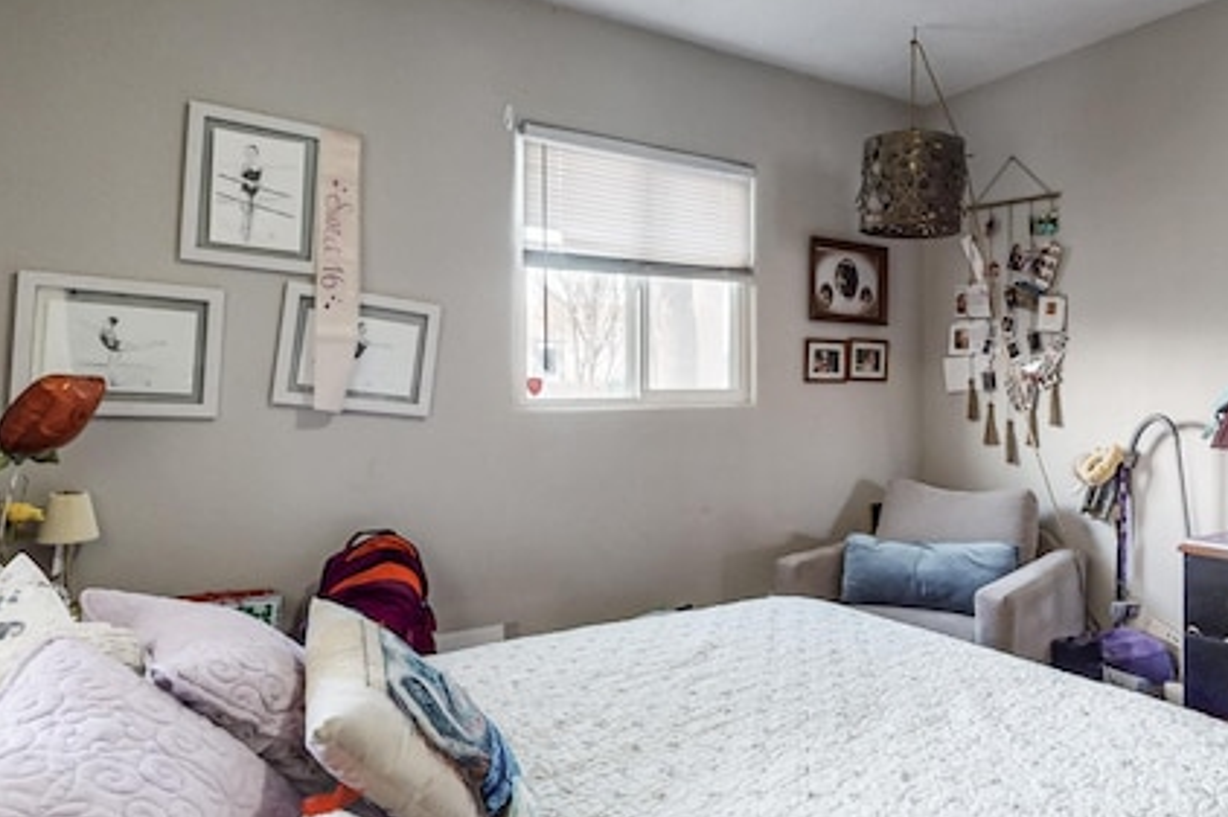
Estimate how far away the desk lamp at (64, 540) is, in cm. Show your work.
Endpoints: (87, 491), (59, 589)
Physical size: about 24.4 cm
Size in the image = sqrt((87 - 59)^2 + (589 - 491)^2) = 102 px
Focal length: about 830 px
Distance from the camera = focal length * physical size / size in the image = 830 * 24.4 / 102 = 198.5 cm
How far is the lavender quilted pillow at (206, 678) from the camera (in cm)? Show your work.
Endpoints: (78, 595), (330, 785)
Physical size: about 42.5 cm
Size in the image = sqrt((330 - 78)^2 + (785 - 595)^2) = 316 px
Distance from the camera = focal length * physical size / size in the image = 830 * 42.5 / 316 = 111.6 cm
